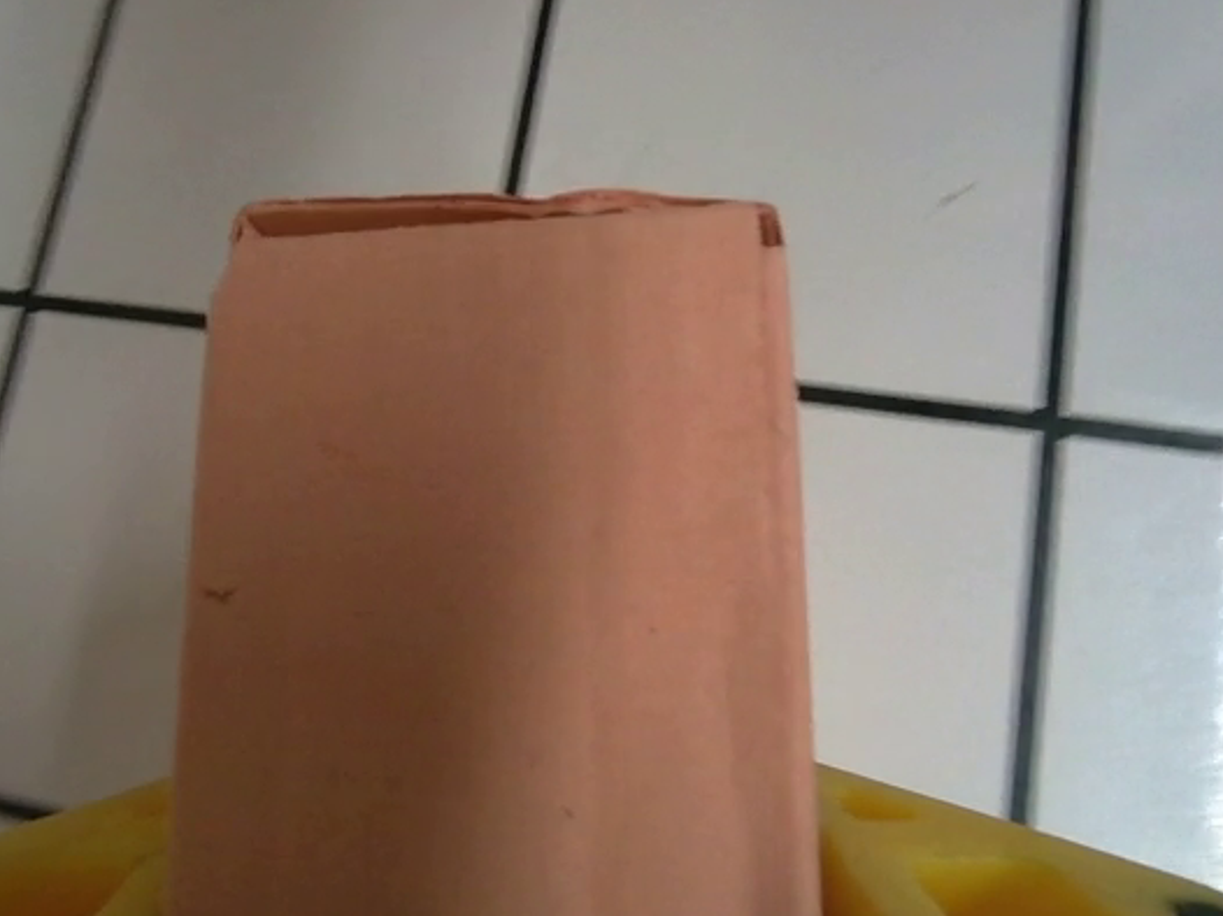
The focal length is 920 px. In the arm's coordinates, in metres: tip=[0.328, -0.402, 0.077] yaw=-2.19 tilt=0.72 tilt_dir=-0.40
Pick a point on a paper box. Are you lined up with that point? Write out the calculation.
Paper box: pixel (501, 605)
Spot straight below the gripper: (520, 805)
Error right in the image ≈ 0.004 m
Error up in the image ≈ 0.018 m
Image right, in the arm's axes = (cos(yaw), sin(yaw)) = (cos(-2.19), sin(-2.19)) = (-0.580, -0.814)
Image up, in the arm's axes = (-sin(yaw), cos(yaw)) = (0.814, -0.580)
Move = error right * image right + error up * image up = 0.004 * (-0.580, -0.814) + 0.018 * (0.814, -0.580) = (0.012, -0.014) m
Target = tip + move = (0.328, -0.402) + (0.012, -0.014) = (0.340, -0.416) m
Length of the move = sqrt(0.012^2 + (-0.014)^2) = 0.018 m
Lined up (within 0.02 m)? 0.018 < 0.02, so yes
